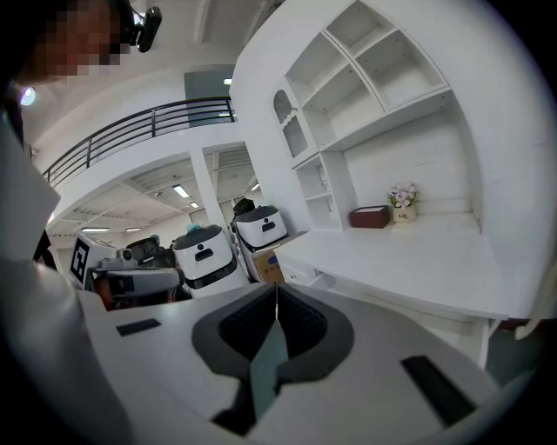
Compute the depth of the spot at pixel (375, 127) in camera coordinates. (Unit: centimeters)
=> 46.8 cm
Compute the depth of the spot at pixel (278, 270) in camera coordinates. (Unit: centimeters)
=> 113.8 cm
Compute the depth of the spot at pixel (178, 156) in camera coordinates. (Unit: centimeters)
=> 176.5 cm
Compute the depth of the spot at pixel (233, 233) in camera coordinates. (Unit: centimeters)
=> 172.8 cm
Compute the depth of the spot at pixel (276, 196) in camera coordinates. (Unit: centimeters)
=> 188.3 cm
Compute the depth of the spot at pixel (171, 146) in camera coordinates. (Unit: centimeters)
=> 161.0 cm
